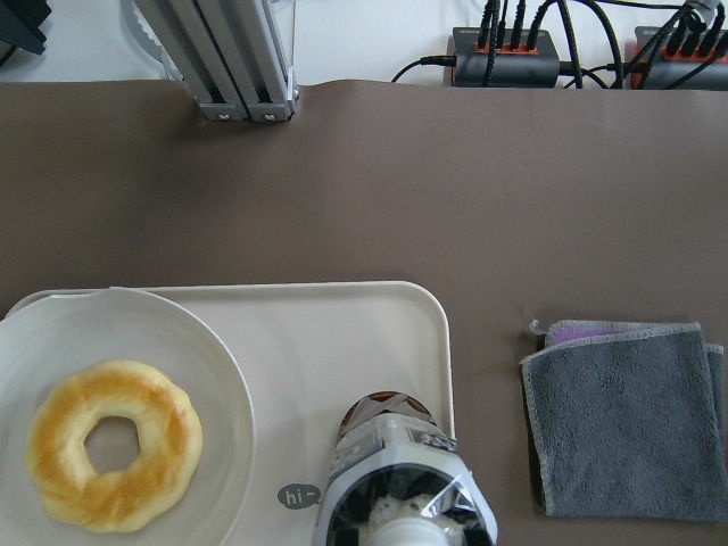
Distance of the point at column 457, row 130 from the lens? 39.2 centimeters
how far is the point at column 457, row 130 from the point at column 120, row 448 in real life 32.3 centimeters
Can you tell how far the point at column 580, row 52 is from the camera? 48.1 centimeters
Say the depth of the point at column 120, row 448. 34.5 centimeters
